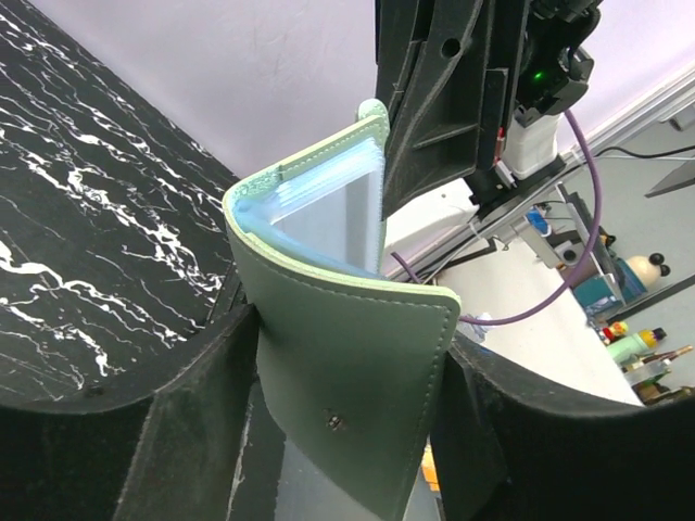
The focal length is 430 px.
1. Estimate the straight-line distance from the gripper tips to the card holder near (353, 346). In centimetres, please. Round it. Number only.
4
